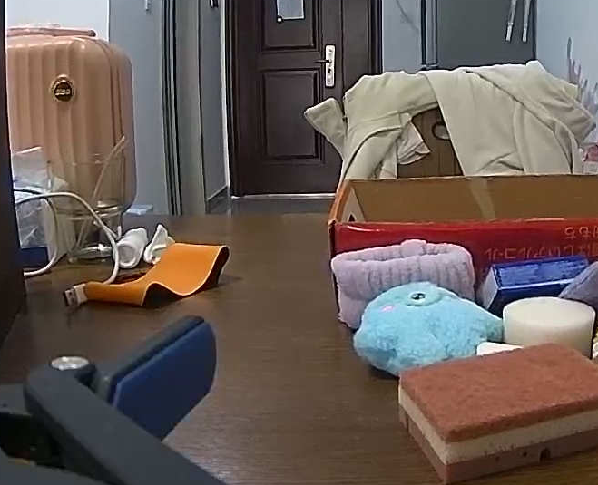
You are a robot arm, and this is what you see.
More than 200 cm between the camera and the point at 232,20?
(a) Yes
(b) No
(a) Yes

